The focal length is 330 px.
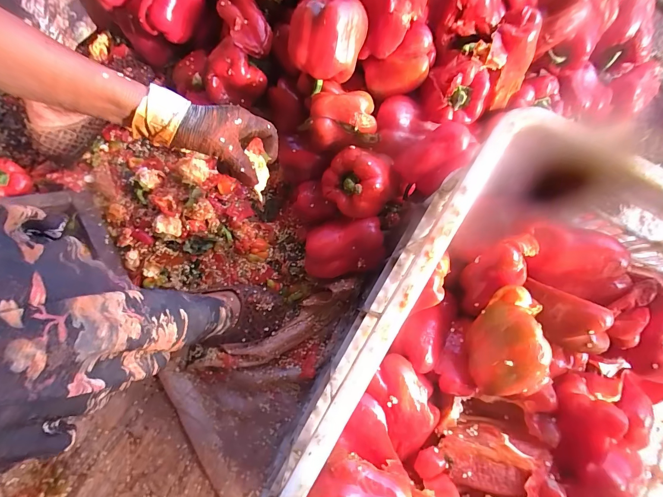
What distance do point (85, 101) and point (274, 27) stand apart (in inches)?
12.33

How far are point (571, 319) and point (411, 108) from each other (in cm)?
33.3

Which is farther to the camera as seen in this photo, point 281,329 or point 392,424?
point 281,329

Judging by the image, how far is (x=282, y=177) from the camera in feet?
1.828

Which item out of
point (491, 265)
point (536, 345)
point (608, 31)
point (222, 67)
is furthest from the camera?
point (608, 31)

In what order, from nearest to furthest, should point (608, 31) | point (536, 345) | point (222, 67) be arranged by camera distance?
point (536, 345)
point (222, 67)
point (608, 31)

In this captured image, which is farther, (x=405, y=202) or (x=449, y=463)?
(x=405, y=202)

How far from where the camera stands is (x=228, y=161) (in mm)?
367

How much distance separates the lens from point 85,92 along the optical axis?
1.036 ft

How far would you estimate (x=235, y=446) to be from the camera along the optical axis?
50.9 centimetres

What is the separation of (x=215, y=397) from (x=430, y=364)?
0.354 m

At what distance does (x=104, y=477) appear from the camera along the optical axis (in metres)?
0.495

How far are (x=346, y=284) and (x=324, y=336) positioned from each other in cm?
10.8

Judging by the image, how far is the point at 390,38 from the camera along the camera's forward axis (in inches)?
16.55

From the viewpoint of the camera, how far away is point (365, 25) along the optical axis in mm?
403

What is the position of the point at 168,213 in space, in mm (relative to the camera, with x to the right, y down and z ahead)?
(-261, -56, 521)

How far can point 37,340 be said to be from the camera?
0.349 ft

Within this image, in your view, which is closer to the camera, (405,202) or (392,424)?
(392,424)

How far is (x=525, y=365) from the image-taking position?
12.37 inches

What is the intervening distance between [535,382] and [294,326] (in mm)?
325

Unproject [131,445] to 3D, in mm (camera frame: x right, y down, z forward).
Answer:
(-309, 305, 504)

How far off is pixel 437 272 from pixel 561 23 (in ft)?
1.484

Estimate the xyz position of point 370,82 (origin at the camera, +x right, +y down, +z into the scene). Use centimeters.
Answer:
(5.6, -24.1, 47.3)
